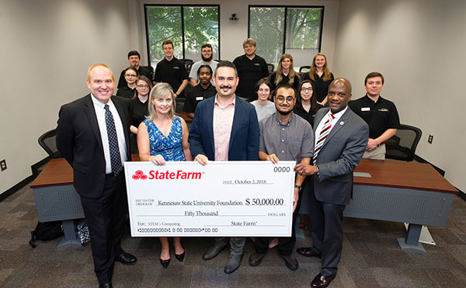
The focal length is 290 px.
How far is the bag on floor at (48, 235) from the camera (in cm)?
253.9
